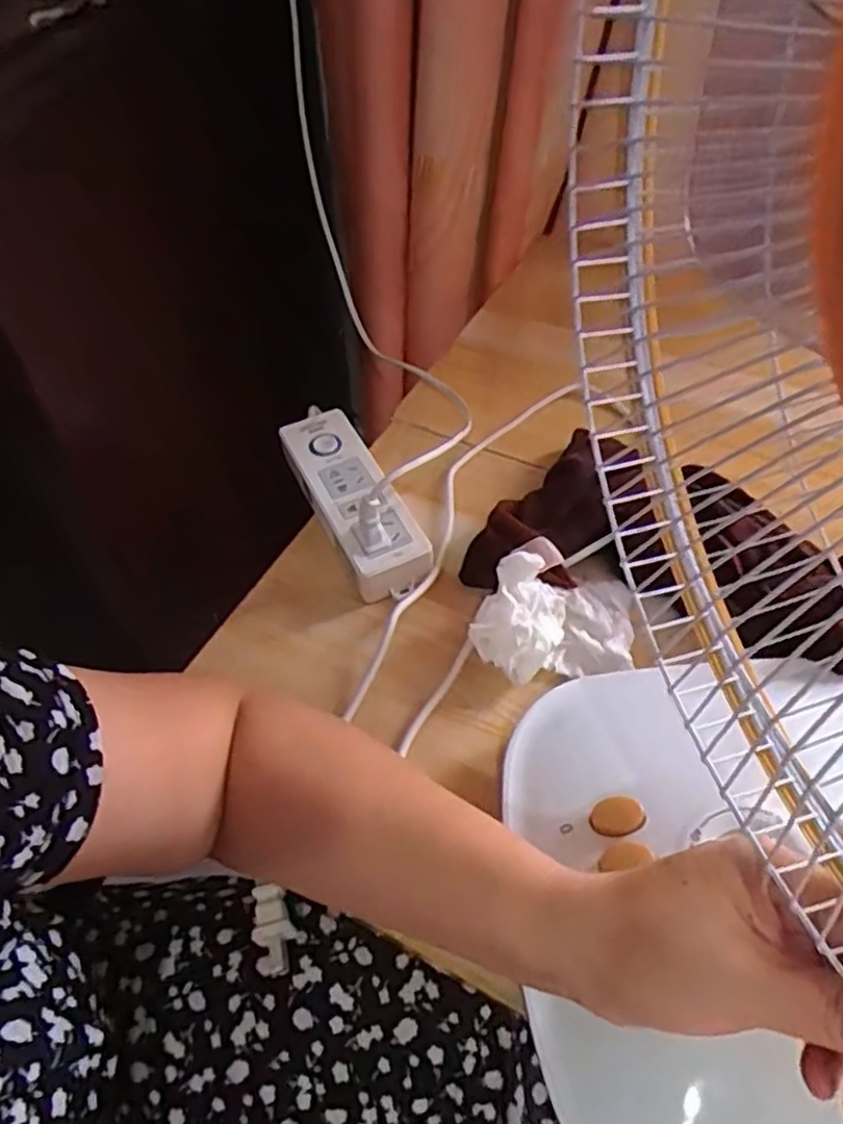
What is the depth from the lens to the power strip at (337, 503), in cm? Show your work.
Edges: (311, 415), (406, 591)
Real size across the line of sight ≈ 14.8 cm
Size in pixels = √((406 − 311)² + (591 − 415)²) = 200 px
Focal length ≈ 720 px
Depth = focal length × real size ÷ size in pixels = 720 × 14.8 ÷ 200 = 53.3 cm
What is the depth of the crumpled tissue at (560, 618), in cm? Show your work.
Edges: (468, 629), (632, 629)
Real size across the line of sight ≈ 10.4 cm
Size in pixels = 632 − 468 = 164 px
Depth = focal length × real size ÷ size in pixels = 720 × 10.4 ÷ 164 = 45.7 cm
